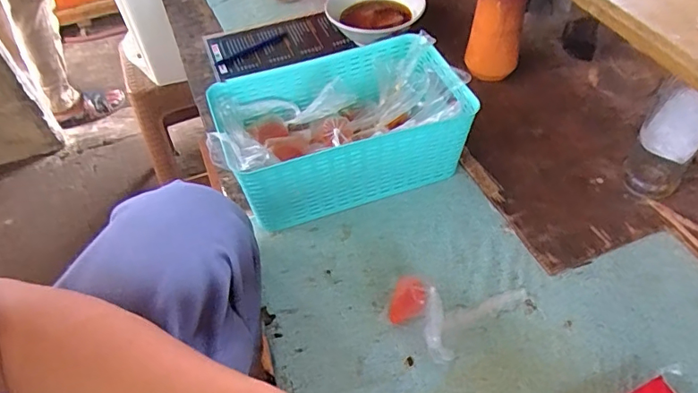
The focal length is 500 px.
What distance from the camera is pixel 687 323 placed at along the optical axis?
0.476m

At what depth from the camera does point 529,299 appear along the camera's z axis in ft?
1.660

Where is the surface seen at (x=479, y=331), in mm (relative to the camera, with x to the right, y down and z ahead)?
(127, 132, 489)

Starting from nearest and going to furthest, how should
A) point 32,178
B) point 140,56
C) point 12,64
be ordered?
point 140,56
point 12,64
point 32,178

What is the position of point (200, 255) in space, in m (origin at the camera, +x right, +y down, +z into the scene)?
(-0.107, 0.043, 0.364)

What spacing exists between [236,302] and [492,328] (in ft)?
0.824

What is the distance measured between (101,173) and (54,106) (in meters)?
0.363

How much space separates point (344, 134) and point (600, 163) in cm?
32.4

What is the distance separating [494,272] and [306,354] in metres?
0.214

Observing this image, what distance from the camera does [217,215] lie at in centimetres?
37.5

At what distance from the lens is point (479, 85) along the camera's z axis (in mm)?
723

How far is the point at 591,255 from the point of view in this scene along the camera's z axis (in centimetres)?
53.4

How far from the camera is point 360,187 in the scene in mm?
583

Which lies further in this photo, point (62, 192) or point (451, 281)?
point (62, 192)

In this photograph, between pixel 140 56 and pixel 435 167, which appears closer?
pixel 435 167

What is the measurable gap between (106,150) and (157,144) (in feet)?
1.435

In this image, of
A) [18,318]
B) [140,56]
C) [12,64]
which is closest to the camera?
[18,318]

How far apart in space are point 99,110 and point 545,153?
1.808 meters

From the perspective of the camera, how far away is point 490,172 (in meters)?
0.622

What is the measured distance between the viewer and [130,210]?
0.381m

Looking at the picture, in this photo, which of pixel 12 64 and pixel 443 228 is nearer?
pixel 443 228

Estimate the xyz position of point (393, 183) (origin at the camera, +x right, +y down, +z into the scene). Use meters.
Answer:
(0.054, -0.015, 0.602)

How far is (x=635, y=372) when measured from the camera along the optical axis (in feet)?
1.489
